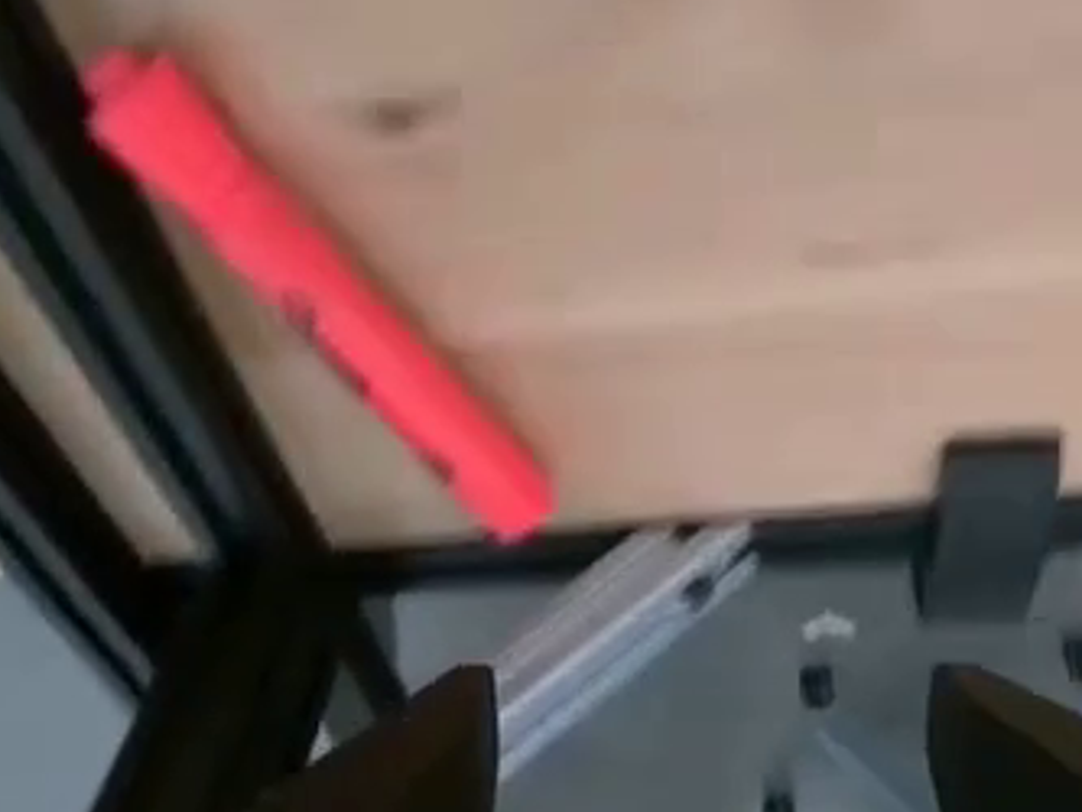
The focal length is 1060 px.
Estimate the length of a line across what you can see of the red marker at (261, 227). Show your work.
Physical size ≈ 12.4 cm
Edges: (96, 62), (546, 512)
Size in pixels = √((546 − 96)² + (512 − 62)²) = 636 px
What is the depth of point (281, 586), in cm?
25.8
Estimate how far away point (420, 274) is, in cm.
21.3
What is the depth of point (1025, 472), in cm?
23.2
